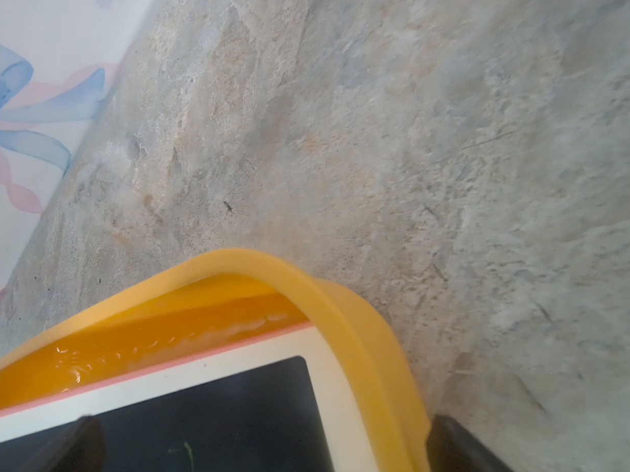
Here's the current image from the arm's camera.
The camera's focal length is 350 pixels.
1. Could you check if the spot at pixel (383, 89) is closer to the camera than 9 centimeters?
no
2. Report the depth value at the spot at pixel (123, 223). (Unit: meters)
0.248 meters
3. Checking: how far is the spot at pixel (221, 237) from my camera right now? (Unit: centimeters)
19.9 centimeters
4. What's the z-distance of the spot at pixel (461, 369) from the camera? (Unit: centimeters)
13.8 centimeters
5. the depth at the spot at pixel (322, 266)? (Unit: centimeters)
16.7 centimeters
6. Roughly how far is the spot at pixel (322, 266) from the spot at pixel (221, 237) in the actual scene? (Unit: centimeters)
6.8 centimeters
